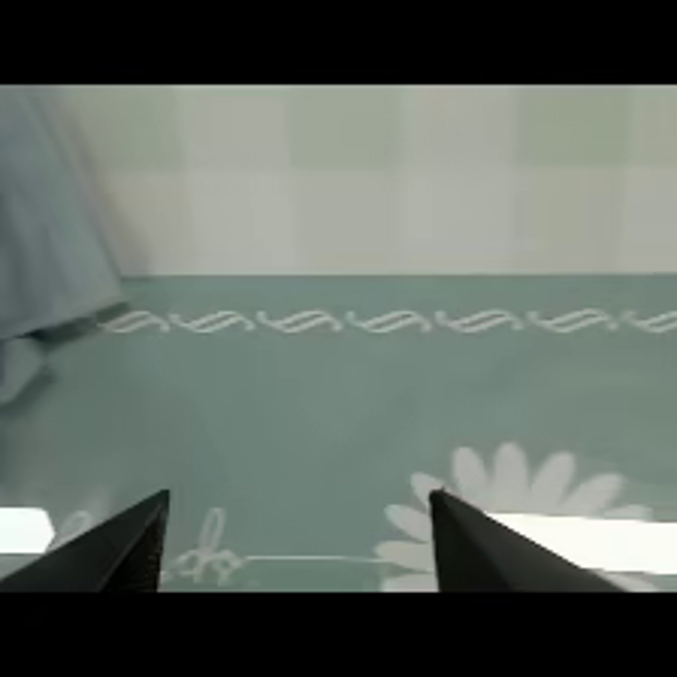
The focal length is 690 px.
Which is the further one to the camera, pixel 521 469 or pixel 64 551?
pixel 521 469

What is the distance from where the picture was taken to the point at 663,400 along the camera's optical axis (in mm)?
288

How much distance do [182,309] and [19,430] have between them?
9.7cm

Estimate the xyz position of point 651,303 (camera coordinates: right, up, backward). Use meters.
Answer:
(0.142, 0.029, -0.277)

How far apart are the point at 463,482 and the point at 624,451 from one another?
2.68 inches

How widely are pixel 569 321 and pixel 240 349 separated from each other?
13.5cm

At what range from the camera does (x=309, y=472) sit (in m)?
0.311

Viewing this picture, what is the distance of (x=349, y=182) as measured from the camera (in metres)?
0.266

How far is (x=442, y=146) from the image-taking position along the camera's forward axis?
260 mm

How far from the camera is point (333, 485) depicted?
1.024 feet

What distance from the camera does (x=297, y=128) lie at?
0.849ft

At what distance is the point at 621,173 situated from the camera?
261 millimetres

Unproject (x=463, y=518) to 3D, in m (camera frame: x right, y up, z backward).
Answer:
(0.042, -0.035, -0.173)

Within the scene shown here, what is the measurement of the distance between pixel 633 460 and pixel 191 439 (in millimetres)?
192

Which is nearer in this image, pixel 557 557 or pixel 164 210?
pixel 557 557

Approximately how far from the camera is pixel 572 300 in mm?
278

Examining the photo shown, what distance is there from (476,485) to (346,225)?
0.129m

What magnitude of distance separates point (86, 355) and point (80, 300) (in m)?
0.025

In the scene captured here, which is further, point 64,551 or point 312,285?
point 312,285

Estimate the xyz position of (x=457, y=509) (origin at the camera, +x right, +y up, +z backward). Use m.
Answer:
(0.043, -0.034, -0.180)

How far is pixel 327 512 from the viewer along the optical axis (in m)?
0.317
